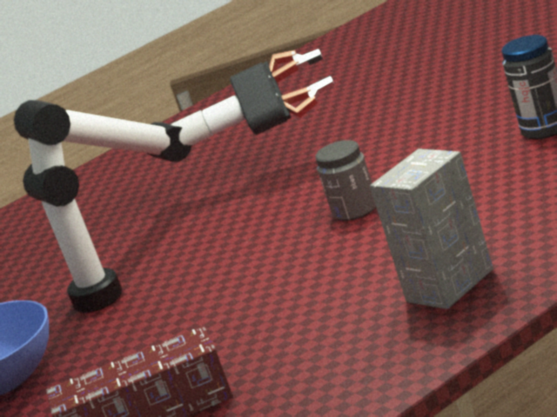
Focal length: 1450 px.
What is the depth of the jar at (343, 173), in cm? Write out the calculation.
True size ≈ 11.4 cm
Edge pixels: (334, 142), (358, 218)
Apparent size = √((358 - 334)² + (218 - 142)²) = 80 px
Distance from the camera = focal length · true size / apparent size = 1450 · 11.4 / 80 = 206.6 cm
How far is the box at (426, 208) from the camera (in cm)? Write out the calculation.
True size ≈ 18.6 cm
Edge pixels: (410, 155), (456, 301)
Apparent size = √((456 - 410)² + (301 - 155)²) = 153 px
Distance from the camera = focal length · true size / apparent size = 1450 · 18.6 / 153 = 176.3 cm
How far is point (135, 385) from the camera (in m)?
1.684
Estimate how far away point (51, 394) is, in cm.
171.8
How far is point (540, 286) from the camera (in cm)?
173.5
